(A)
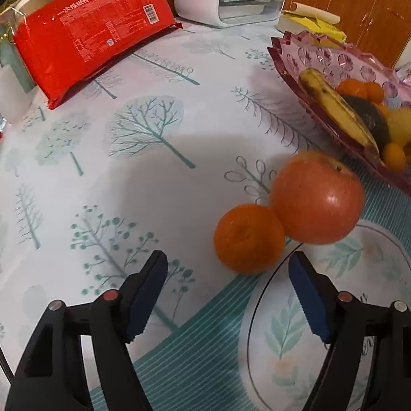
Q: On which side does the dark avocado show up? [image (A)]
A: right
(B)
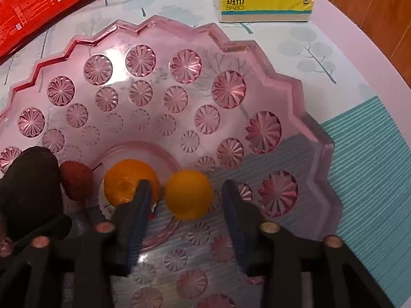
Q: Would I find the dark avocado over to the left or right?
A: left
